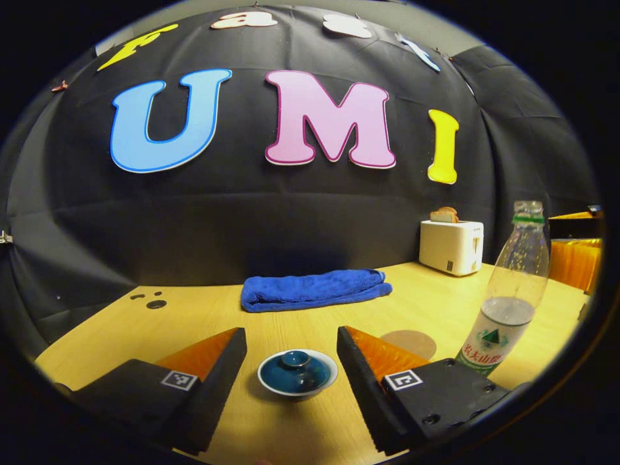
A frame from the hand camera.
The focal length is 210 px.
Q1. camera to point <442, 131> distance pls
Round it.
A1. It's roughly 19 inches from the lens.

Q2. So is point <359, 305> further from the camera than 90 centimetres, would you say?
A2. no

